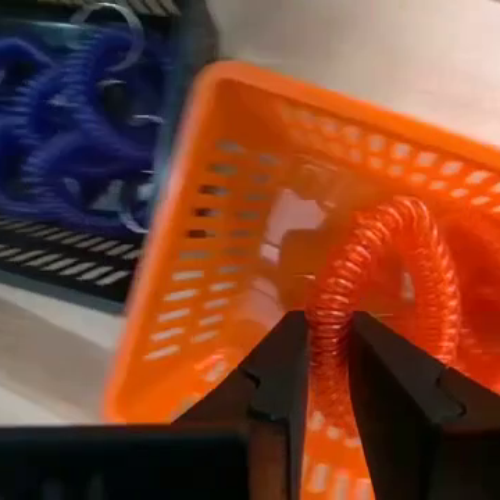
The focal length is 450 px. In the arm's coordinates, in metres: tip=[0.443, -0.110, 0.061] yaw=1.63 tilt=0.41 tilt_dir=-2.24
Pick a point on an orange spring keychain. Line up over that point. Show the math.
Orange spring keychain: pixel (393, 278)
Spot straight below the gripper: (330, 328)
Offset right in the image ~ 0.011 m
Offset up in the image ~ 0.006 m
Image right, in the arm's axes = (cos(yaw), sin(yaw)) = (cos(1.63), sin(1.63)) = (-0.059, 0.998)
Image up, in the arm's axes = (-sin(yaw), cos(yaw)) = (-0.998, -0.059)
Move = offset right * image right + offset up * image up = 0.011 * (-0.059, 0.998) + 0.006 * (-0.998, -0.059) = (-0.007, 0.011) m
Target = tip + move = (0.443, -0.110) + (-0.007, 0.011) = (0.436, -0.099) m
Length of the move = sqrt((-0.007)**2 + 0.011**2) = 0.013 m
Already lined up (within 0.02 m)? 0.013 < 0.02, so yes
